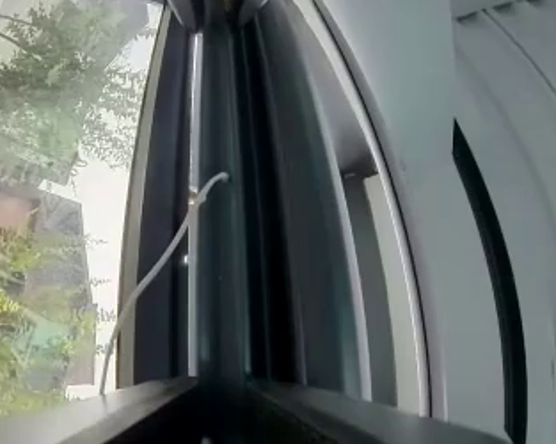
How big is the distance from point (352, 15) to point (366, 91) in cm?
22.5

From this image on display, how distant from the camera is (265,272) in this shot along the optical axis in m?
0.129

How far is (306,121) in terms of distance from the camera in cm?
15.6

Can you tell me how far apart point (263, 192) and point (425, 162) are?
0.805 m

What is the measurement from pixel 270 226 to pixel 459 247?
2.401ft

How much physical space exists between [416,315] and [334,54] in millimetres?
295

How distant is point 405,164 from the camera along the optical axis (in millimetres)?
801

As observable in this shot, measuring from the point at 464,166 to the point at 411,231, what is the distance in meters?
0.696

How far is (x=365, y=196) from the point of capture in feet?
2.786

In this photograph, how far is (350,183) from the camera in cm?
86.0

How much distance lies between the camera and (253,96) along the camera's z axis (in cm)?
16.0

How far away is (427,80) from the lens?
1.710 ft

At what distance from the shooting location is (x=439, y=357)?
0.600 ft

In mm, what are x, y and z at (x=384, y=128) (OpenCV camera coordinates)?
(105, -91, 258)

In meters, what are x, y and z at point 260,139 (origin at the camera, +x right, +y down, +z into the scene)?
(-0.009, -0.047, 0.152)

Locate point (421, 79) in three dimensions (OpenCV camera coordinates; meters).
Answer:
(0.305, -0.295, 0.516)

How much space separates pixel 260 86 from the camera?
0.535ft

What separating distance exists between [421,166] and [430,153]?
0.150ft
